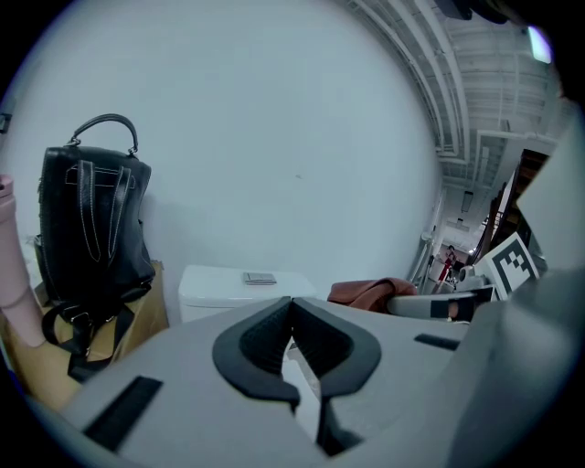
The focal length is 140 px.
### The spot at pixel 356,326 is it farther from camera than the tank near 242,285? Yes or no?
no

### What's the distance from my viewpoint to the white wall near 273,137, in millimeters?
396 millimetres

### Which one is closer up, the spot at pixel 314,168 or the spot at pixel 174,172?
the spot at pixel 174,172

### Looking at this photo, is the spot at pixel 308,175 farther from the camera than the spot at pixel 315,232? Yes or no?
no

### How far is the spot at pixel 300,199 from me, looking through this camera, in millimeters?
505 millimetres

### Range to the spot at pixel 309,116, in millimeters?
423 millimetres

